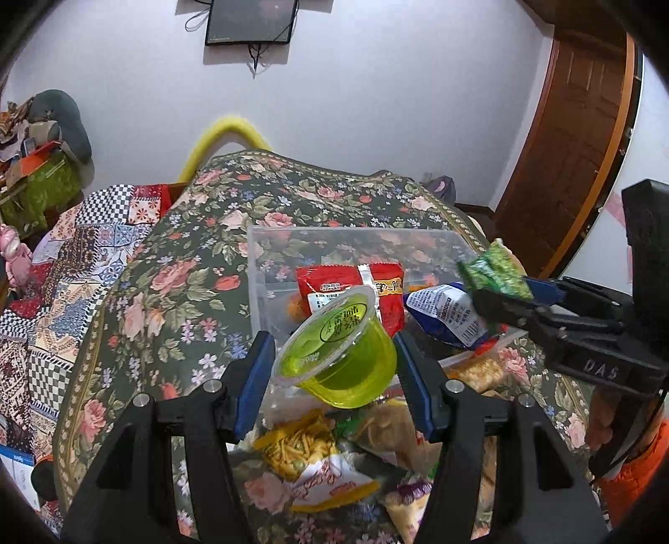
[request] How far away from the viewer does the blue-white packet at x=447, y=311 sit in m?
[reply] 0.214m
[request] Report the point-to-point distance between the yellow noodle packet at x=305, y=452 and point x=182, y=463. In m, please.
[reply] 0.100m
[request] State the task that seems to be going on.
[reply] sorting packaged snacks with grippers
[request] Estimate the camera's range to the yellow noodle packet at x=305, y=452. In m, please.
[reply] 0.148m
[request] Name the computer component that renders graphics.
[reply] the GPU
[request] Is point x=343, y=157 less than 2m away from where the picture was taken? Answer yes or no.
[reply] Yes
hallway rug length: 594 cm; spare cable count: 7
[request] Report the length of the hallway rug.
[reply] 594 cm
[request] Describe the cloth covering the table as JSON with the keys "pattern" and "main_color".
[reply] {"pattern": "floral", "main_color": "dark green"}
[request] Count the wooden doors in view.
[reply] one
